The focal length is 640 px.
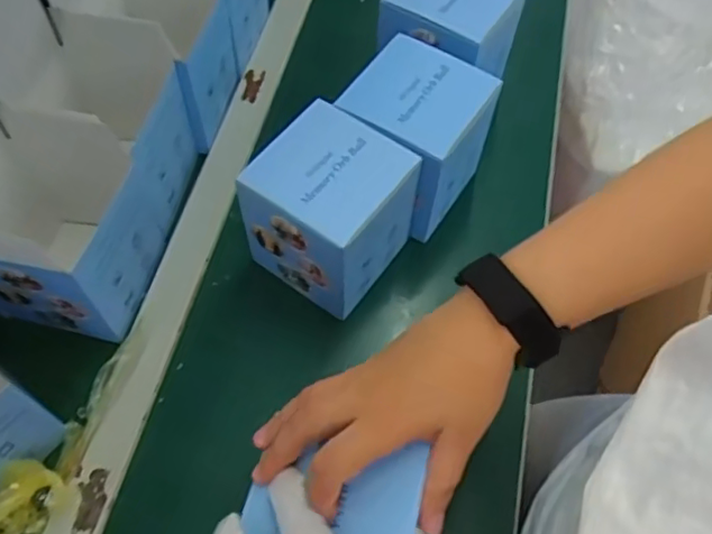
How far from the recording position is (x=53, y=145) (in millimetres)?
502

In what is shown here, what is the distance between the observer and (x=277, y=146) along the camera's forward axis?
1.633 feet

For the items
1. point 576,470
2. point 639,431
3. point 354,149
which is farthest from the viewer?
point 354,149

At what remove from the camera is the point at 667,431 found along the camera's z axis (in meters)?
0.278

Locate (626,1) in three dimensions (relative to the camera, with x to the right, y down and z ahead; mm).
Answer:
(383, -377, 914)

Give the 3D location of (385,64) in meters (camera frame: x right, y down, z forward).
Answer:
(0.025, -0.172, 0.548)

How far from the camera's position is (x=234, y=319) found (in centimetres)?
59.6

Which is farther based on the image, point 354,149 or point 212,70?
point 212,70

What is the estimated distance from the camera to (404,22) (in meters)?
0.592

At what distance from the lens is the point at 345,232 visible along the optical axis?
0.460m

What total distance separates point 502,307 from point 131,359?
317 millimetres

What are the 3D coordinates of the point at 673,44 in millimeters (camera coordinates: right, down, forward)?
(450, -316, 914)

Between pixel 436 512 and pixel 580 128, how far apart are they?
2.713 feet

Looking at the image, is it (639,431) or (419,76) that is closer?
(639,431)

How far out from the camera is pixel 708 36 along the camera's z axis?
937mm

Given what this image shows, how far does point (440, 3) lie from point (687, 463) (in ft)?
1.472

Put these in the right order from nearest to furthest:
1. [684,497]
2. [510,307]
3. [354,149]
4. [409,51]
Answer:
[684,497], [510,307], [354,149], [409,51]

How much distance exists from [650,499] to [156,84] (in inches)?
19.60

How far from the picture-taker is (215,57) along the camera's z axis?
612mm

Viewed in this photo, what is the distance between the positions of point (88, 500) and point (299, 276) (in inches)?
9.29

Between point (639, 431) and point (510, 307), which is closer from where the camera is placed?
point (639, 431)

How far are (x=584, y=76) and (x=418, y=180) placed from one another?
0.581 m

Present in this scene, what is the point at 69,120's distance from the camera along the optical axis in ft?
1.589
